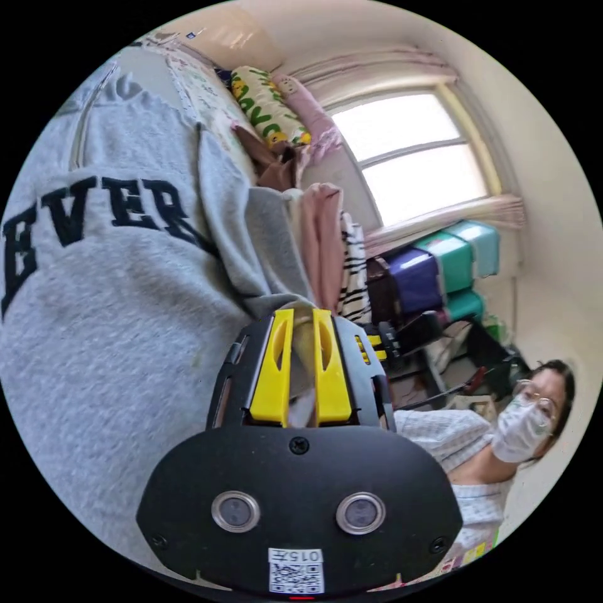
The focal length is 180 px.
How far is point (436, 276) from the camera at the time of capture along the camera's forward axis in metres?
0.997

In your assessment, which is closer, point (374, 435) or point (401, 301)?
point (374, 435)

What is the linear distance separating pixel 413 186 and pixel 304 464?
214.3 cm

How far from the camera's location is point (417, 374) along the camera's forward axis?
1217mm

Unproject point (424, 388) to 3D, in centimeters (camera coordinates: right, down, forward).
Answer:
(92.7, 63.4, 108.5)

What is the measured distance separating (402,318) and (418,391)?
60.1cm

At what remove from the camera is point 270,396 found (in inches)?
2.62

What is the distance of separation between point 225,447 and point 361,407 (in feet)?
0.169

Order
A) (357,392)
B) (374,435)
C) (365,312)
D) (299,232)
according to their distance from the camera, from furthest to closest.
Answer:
1. (365,312)
2. (299,232)
3. (357,392)
4. (374,435)

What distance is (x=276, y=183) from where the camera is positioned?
0.456 metres

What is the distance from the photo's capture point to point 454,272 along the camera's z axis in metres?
0.983

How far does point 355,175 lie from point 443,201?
1015 millimetres

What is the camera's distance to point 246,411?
0.200 feet

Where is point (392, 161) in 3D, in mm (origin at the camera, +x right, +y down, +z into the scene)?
(884, -1465, 1282)

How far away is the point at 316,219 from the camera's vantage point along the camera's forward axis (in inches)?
14.20

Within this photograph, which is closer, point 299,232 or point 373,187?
point 299,232

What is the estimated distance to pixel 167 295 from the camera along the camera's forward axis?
4.53 inches

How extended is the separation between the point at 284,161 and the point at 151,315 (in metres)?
0.656

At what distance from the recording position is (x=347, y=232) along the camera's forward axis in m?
0.384

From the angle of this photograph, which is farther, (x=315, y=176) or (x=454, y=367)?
(x=315, y=176)

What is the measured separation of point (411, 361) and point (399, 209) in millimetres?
1471

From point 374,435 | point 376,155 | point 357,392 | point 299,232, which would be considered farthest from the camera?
point 376,155

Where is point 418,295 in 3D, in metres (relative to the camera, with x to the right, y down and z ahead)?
(0.807, -0.076, 1.104)
